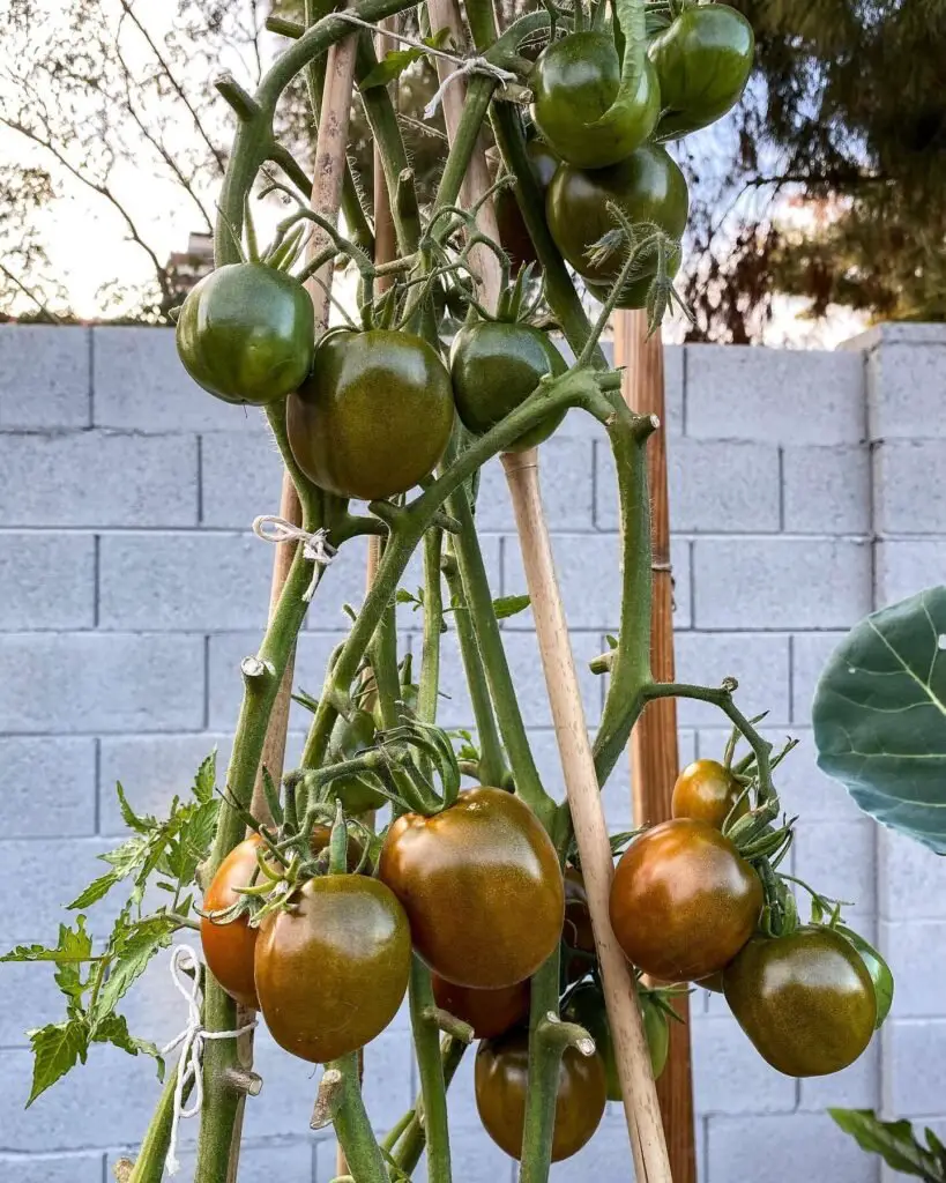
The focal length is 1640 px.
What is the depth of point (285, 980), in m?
0.514
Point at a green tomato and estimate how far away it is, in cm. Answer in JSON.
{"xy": [371, 413], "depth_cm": 53.6}
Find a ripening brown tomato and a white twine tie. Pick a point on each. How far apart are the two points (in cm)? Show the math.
Ripening brown tomato: at (477, 887), depth ≈ 52.8 cm
White twine tie: at (190, 1044), depth ≈ 57.3 cm
Difference across the image ≈ 11.9 cm
Depth difference = 57.3 - 52.8 = 4.5 cm
Distance = √(difference across the image² + depth difference²) = √(11.9² + 4.5²) = 12.7 cm
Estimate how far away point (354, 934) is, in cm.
51.2
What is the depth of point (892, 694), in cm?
66.5
